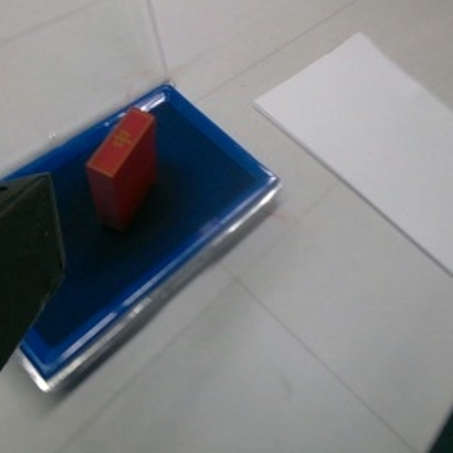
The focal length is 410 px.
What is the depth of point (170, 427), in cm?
15.8
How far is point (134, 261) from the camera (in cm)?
17.2
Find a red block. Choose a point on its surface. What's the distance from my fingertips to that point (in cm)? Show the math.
Where the fingertips would meet: pixel (252, 208), depth ~ 10.8 cm
Red block: pixel (121, 165), depth ~ 14.4 cm
Ahead = object depth - fingertip depth = 14.4 - 10.8 = 3.6 cm
Right of the fingertips ~ -4.4 cm
Down from the fingertips ~ -1.7 cm
Total distance = sqrt(ahead**2 + right**2 + down**2) = sqrt(3.6**2 + (-4.4)**2 + (-1.7)**2) = 5.9 cm
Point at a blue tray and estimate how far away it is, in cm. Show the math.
Pixel: (129, 267)
Edges: (40, 158), (168, 294)
Size in the image = sqrt((168 - 40)**2 + (294 - 158)**2) = 187 px
Real size ~ 8.5 cm
Depth = focal length * real size / size in the image = 410 * 8.5 / 187 = 18.6 cm
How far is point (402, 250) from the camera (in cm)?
21.3
